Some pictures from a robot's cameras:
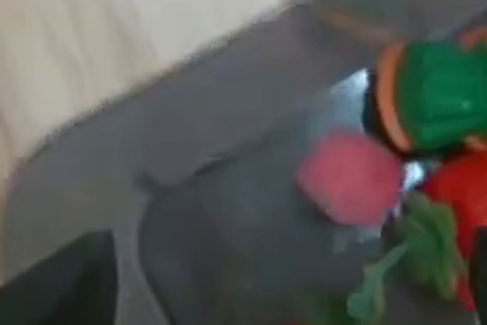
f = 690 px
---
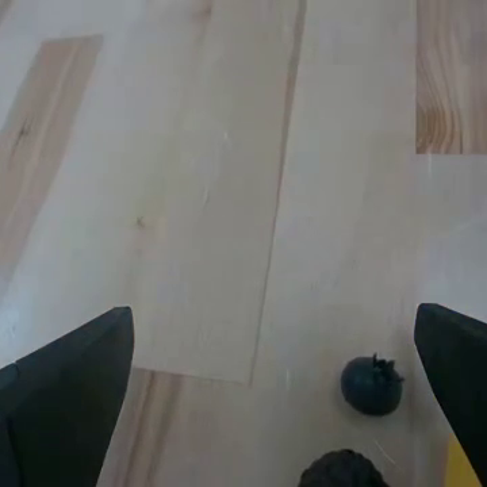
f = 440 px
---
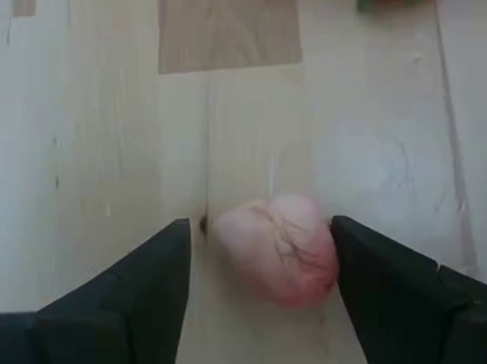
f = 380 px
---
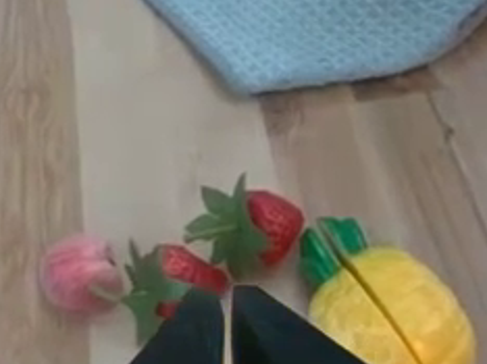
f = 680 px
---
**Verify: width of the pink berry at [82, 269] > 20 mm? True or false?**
True.

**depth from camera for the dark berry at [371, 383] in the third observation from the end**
It's roughly 112 mm from the lens.

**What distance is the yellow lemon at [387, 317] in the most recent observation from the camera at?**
It's 215 mm away.

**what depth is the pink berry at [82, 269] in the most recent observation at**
Estimated at 259 mm.

